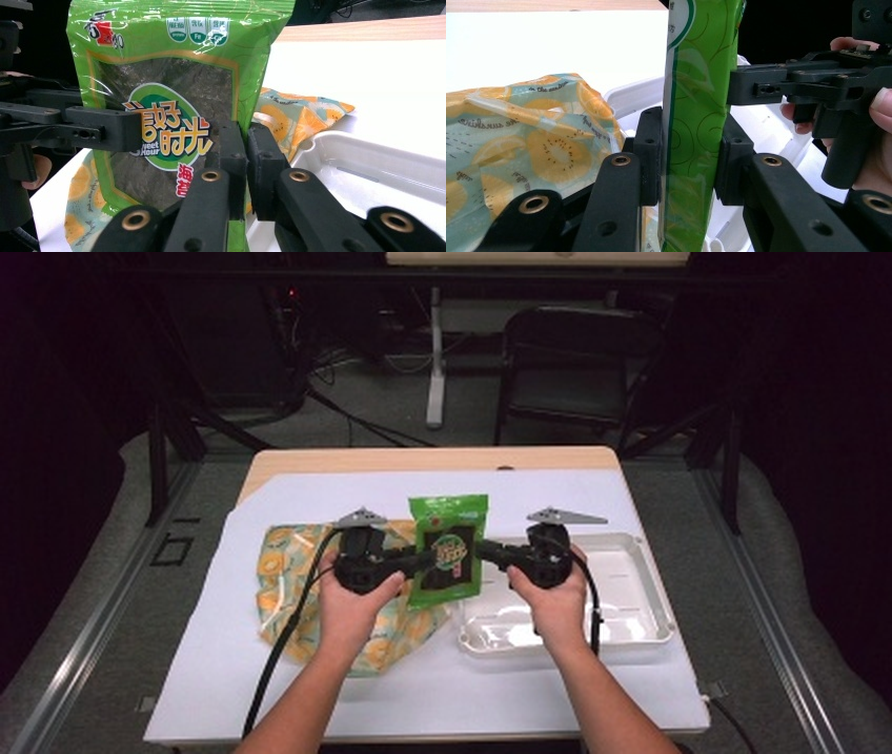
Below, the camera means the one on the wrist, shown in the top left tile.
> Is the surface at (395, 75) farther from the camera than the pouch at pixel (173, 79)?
yes
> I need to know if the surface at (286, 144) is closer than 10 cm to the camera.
no
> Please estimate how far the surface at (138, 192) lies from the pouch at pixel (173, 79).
I get 8 cm.
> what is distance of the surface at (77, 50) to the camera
Depth: 12 cm.
